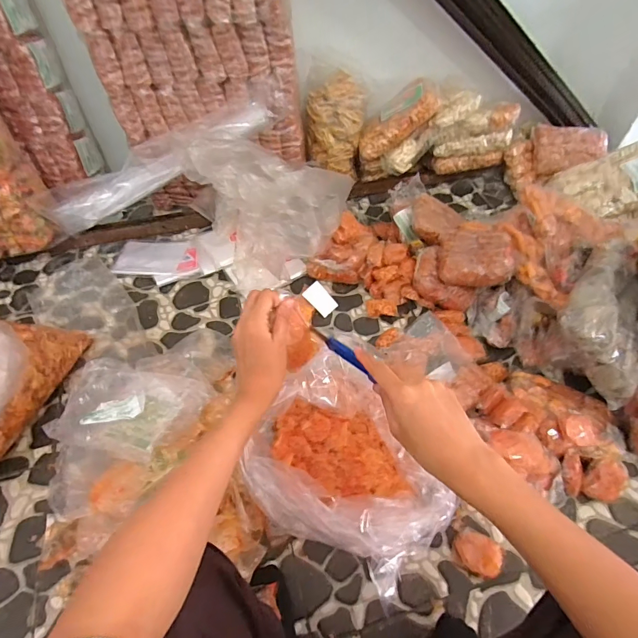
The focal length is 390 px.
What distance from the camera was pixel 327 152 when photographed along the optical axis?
3.611ft

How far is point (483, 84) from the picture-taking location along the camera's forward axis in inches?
43.46

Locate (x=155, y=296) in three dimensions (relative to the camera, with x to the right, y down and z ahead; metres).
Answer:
(-0.397, -0.055, 0.957)

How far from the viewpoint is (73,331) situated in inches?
34.06

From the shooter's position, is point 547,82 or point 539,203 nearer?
point 539,203

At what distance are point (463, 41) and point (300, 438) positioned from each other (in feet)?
3.54

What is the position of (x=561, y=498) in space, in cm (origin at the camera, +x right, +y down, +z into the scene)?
(40.4, 29.8, 65.6)

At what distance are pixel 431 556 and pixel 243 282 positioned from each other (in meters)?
0.67

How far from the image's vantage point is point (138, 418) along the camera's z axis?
0.63 meters

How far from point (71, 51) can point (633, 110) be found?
147.4 cm

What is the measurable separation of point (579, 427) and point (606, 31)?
1.10 meters

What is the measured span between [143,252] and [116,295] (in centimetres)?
16.4

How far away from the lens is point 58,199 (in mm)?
1032

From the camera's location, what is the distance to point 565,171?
1.09 m

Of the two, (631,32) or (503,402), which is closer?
(503,402)

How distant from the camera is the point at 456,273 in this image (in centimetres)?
85.9

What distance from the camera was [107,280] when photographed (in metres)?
0.96

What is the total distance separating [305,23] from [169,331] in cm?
83.3

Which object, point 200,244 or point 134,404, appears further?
point 200,244

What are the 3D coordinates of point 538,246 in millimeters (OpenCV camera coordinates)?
(469, -154, 843)

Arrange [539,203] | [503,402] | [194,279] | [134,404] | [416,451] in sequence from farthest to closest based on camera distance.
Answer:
[194,279] > [539,203] > [503,402] > [134,404] > [416,451]

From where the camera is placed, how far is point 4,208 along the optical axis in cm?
85.3

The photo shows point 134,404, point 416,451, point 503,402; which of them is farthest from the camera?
point 503,402
